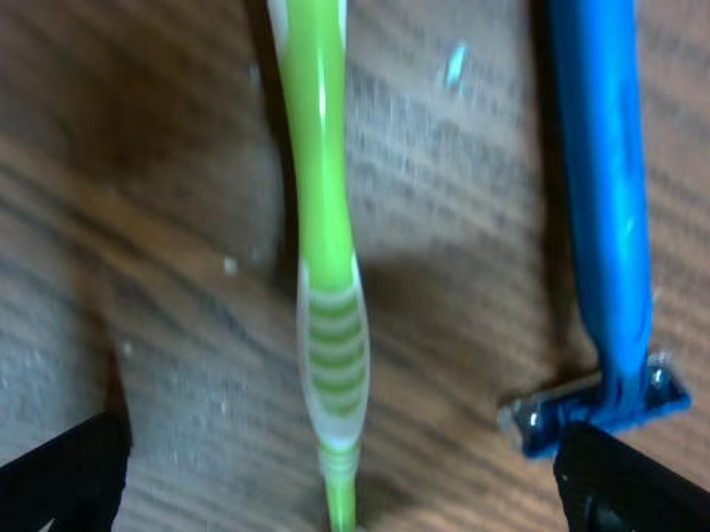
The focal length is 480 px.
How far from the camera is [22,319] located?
0.09m

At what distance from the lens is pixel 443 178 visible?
0.308ft

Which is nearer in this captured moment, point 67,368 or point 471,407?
point 67,368

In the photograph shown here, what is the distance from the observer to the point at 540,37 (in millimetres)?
87

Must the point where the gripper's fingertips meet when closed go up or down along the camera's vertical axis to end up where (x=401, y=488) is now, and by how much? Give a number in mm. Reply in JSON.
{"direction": "down", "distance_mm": 21}

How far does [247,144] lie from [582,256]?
6.5 cm

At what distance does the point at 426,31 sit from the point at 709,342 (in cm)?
10.8

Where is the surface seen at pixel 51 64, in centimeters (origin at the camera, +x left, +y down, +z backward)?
(4.8, -3.2, -7.4)

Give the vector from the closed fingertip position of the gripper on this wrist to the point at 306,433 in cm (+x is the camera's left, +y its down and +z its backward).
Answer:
(0.8, 0.4, -1.3)

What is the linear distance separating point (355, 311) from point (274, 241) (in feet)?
0.07

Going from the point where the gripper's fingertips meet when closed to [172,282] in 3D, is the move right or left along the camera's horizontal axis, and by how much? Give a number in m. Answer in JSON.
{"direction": "left", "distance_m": 0.032}

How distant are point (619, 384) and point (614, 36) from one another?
2.58 inches

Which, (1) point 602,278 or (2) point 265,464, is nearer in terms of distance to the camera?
(1) point 602,278

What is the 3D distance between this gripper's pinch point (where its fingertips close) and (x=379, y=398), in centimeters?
1.6

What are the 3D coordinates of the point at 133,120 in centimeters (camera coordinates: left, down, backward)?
(3.7, -2.4, -7.9)

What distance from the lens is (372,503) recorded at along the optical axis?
0.388 feet

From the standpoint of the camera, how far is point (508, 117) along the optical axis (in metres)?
0.09

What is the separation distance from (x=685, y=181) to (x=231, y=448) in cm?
11.7

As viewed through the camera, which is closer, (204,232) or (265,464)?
(204,232)

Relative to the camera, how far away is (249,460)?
107 mm

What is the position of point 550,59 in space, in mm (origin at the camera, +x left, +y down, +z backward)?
(-36, -38, -89)

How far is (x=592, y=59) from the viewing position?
0.08 m

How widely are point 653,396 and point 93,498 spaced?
0.12m

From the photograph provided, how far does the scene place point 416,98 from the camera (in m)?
0.09

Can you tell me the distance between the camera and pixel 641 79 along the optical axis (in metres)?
0.10
